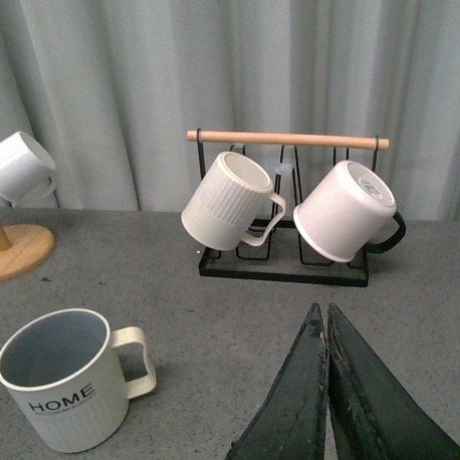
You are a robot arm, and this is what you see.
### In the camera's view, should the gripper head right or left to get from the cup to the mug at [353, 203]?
Right.

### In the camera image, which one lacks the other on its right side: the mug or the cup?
The mug.

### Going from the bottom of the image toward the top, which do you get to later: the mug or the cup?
The mug.

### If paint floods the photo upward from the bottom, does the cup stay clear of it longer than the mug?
No.

